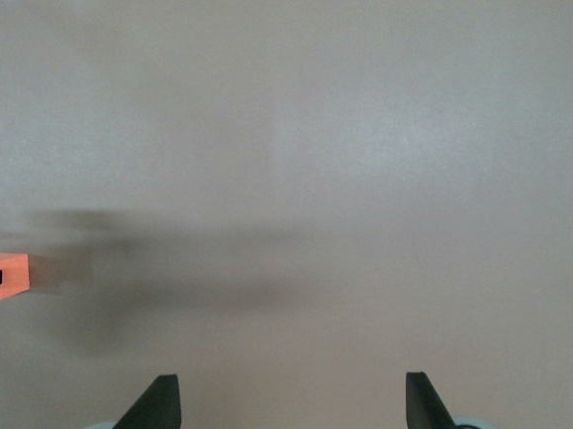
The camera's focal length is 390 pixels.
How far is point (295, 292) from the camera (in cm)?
63.0
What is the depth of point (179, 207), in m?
0.611
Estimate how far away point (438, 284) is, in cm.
62.0
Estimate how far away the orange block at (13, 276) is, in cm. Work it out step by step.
Actual span ~ 6.4 cm
Edges: (13, 254), (13, 294)
Span in the image = 294 - 254 = 40 px
Depth = focal length * actual span / span in the image = 390 * 6.4 / 40 = 62.4 cm
